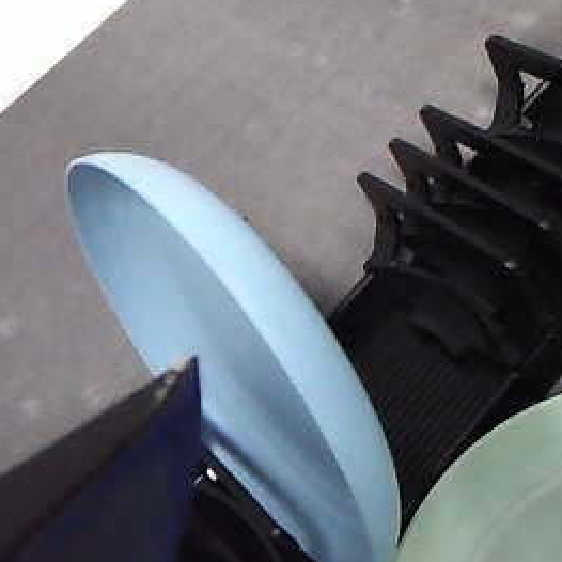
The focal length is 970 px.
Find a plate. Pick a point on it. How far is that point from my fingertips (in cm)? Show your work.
Where the fingertips would meet: at (422, 389), depth ≈ 13.3 cm
Plate: at (285, 460), depth ≈ 44.4 cm
Forward = object depth − fingertip depth = 44.4 − 13.3 = 31.1 cm
Right of the fingertips ≈ -6.3 cm
Down from the fingertips ≈ 9.5 cm
Distance = √(forward² + right² + down²) = √(31.1² + (-6.3)² + 9.5²) = 33.1 cm
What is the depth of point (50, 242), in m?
0.649
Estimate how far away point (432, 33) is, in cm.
63.4
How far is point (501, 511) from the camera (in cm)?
42.2
